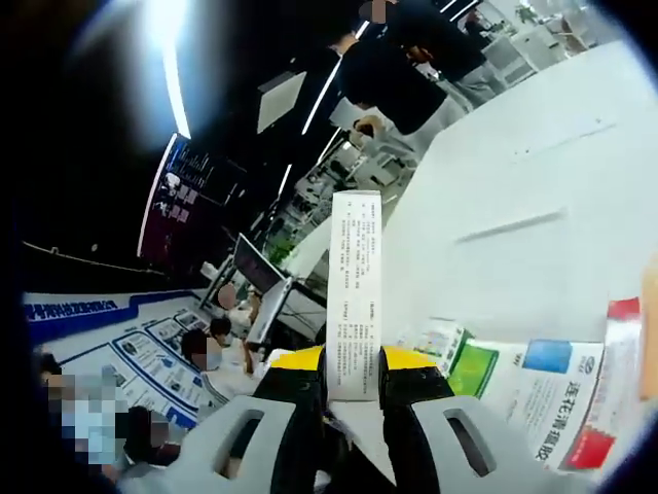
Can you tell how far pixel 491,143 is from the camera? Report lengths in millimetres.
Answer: It's about 257 millimetres away.
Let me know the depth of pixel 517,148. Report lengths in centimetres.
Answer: 19.3 centimetres.
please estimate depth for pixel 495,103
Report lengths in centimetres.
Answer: Somewhere near 32.3 centimetres.
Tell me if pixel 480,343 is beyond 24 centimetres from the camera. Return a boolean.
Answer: False
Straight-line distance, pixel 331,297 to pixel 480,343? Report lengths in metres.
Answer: Best guess: 0.108 metres.
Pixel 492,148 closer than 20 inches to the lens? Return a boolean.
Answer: True
